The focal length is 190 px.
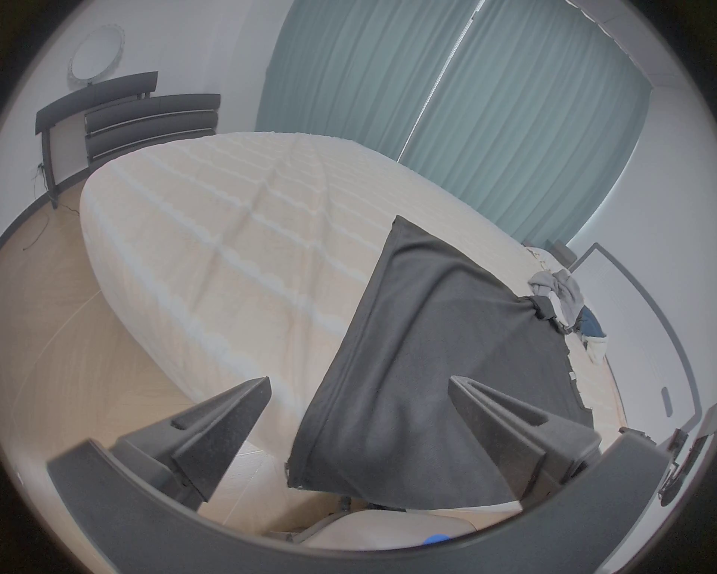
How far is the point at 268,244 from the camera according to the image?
210mm

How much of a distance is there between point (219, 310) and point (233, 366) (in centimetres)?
4.9

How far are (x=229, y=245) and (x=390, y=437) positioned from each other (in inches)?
9.29

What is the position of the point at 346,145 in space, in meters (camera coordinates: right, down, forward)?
(-0.060, -0.779, 0.918)

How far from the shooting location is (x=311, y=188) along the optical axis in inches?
13.49

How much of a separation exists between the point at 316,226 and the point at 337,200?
0.122 metres

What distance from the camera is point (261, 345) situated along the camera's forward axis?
14.0 cm

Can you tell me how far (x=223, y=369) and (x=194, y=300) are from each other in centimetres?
6.5

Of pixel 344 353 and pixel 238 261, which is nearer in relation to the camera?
pixel 344 353

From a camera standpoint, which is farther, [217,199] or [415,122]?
[415,122]

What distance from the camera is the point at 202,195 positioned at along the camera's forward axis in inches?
8.57

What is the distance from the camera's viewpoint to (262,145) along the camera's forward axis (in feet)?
1.462

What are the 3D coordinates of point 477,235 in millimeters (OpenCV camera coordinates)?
(443, -190, 631)

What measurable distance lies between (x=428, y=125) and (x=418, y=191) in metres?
1.021

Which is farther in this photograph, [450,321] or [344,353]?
[450,321]

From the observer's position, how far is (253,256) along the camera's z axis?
0.621ft

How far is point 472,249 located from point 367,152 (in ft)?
2.887

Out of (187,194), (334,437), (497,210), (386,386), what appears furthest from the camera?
(497,210)

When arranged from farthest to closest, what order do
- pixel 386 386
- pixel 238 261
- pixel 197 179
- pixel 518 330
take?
pixel 518 330 > pixel 197 179 > pixel 238 261 > pixel 386 386

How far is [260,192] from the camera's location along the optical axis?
0.891ft

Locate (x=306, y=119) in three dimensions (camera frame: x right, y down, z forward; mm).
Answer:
(-474, -1576, 1430)

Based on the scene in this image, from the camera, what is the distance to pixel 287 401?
0.406 ft

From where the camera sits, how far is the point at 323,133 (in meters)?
1.478
